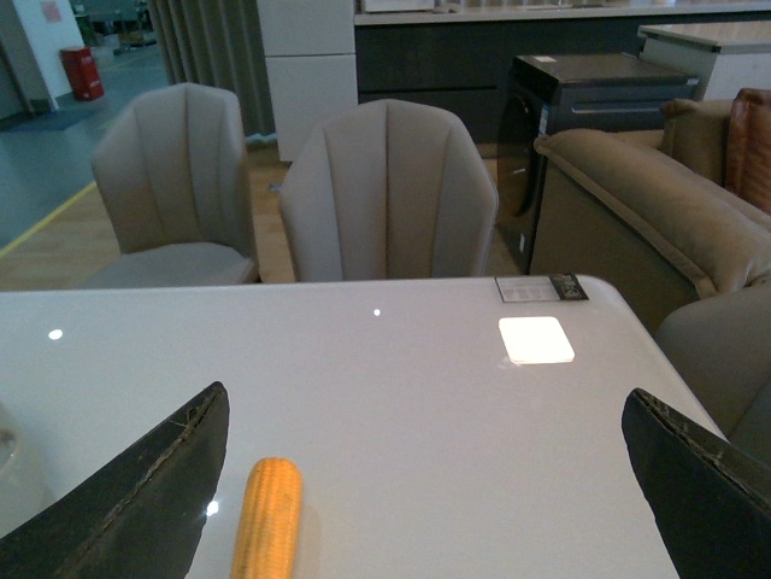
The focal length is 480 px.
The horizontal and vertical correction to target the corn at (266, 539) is ten centimetres left and twenty-eight centimetres down.
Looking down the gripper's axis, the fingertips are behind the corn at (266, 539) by fifteen centimetres.
